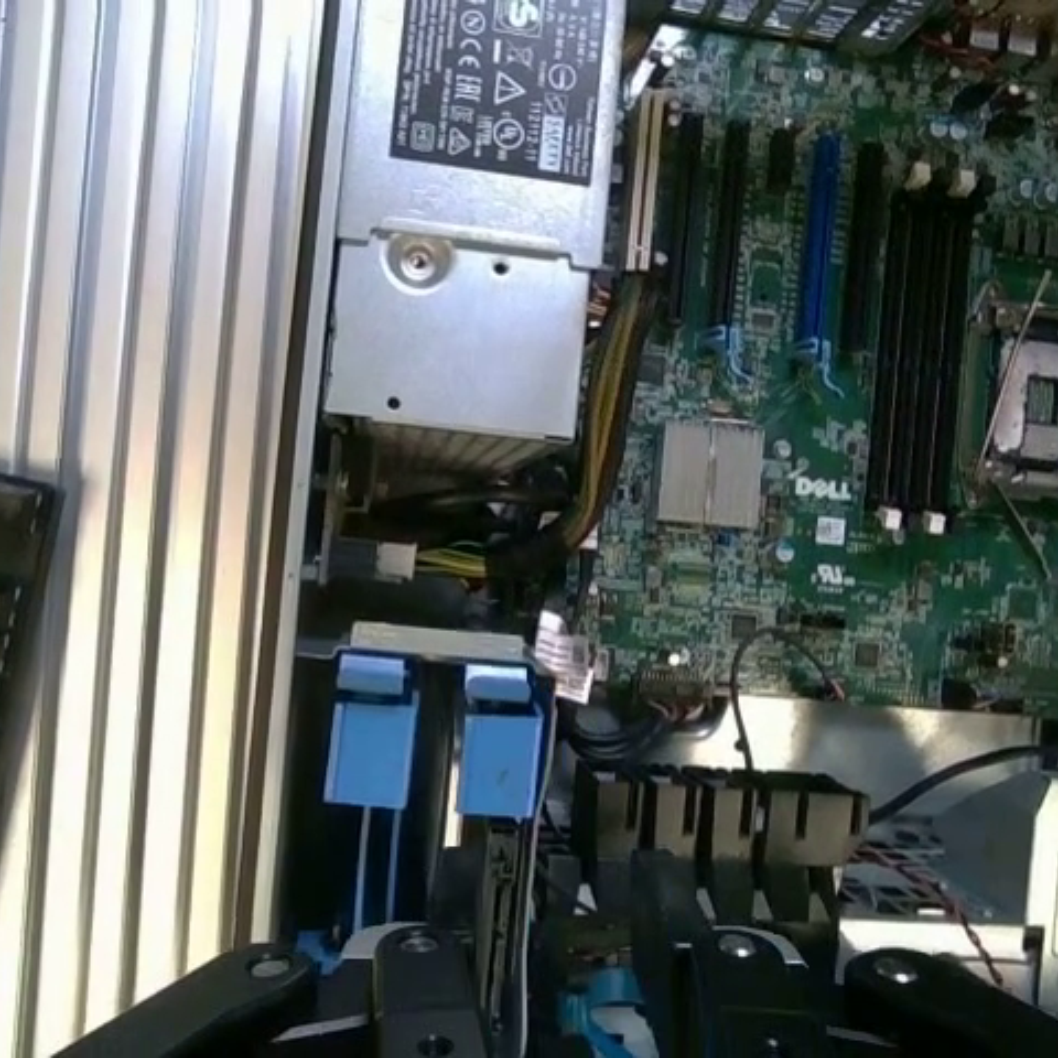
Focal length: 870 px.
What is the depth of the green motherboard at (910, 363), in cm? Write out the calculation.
True size ≈ 28.7 cm
Edges: (885, 704), (933, 54)
Apparent size = √((933 - 885)² + (704 - 54)²) = 652 px
Distance from the camera = focal length · true size / apparent size = 870 · 28.7 / 652 = 38.3 cm
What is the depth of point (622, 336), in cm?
28.0
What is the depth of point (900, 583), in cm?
37.8
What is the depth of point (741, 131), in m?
0.364
